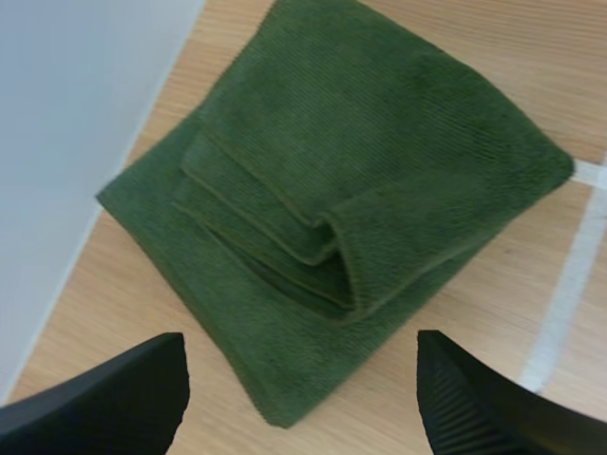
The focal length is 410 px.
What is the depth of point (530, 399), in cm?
7.5
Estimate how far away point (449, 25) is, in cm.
25.6
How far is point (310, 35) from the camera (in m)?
0.247
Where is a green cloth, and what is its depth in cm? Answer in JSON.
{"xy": [351, 164], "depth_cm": 23.1}
